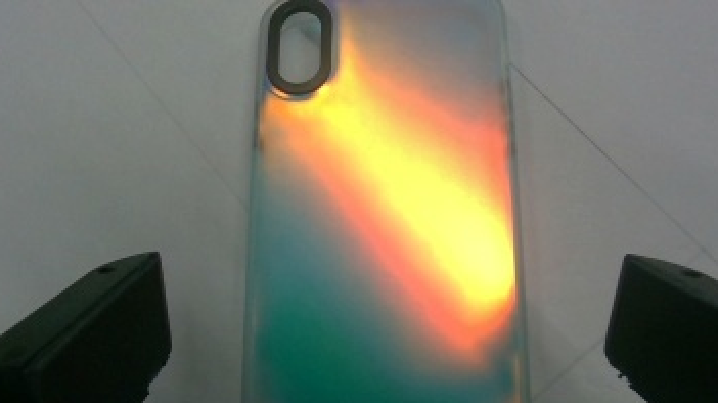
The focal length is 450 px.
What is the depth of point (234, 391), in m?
0.127
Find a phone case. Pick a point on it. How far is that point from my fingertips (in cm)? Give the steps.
Where the fingertips would meet: pixel (380, 271), depth ≈ 11.2 cm
Phone case: pixel (387, 254), depth ≈ 12.9 cm
Forward = object depth − fingertip depth = 12.9 − 11.2 = 1.7 cm
Right of the fingertips ≈ 0.4 cm
Down from the fingertips ≈ -0.4 cm
Total distance = √(forward² + right² + down²) = √(1.7² + 0.4² + (-0.4)²) = 1.8 cm
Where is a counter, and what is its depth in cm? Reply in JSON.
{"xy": [66, 131], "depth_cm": 14.4}
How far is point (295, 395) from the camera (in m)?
0.125
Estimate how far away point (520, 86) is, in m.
0.137
